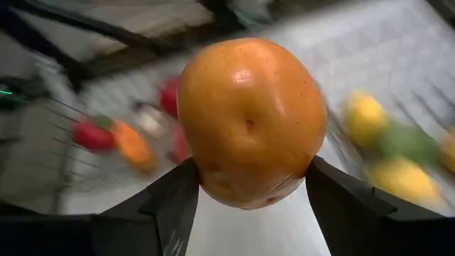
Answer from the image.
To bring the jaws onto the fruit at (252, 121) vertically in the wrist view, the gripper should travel 1.1 inches up.
